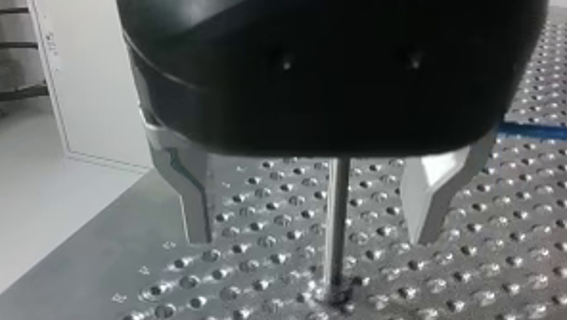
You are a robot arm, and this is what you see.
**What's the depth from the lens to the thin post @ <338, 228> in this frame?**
9.1 inches

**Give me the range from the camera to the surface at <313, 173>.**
13.5 inches

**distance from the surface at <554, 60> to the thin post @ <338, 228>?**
13.9 inches

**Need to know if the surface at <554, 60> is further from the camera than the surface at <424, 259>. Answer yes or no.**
yes

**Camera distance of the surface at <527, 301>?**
9.8 inches

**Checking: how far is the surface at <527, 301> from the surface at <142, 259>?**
6.8 inches

